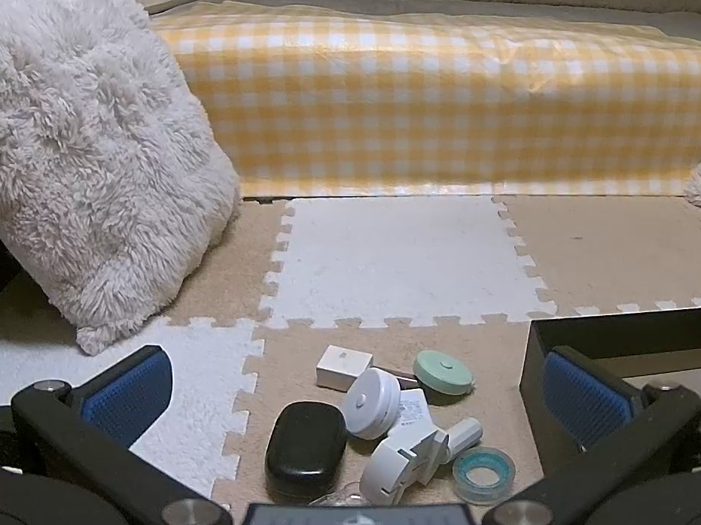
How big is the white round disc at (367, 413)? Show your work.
True size ≈ 5.4 cm
Edge pixels: (355, 439), (388, 372)
Size in pixels = sqrt((388 - 355)^2 + (439 - 372)^2) = 75 px
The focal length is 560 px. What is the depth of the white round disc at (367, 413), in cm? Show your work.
Distance = focal length * true size / size in pixels = 560 * 5.4 / 75 = 40.3 cm
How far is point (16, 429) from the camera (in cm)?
8.2
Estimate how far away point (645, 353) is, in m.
0.418
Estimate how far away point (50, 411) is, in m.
0.082
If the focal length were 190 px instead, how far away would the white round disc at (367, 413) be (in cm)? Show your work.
Distance = focal length * true size / size in pixels = 190 * 5.4 / 75 = 13.7 cm
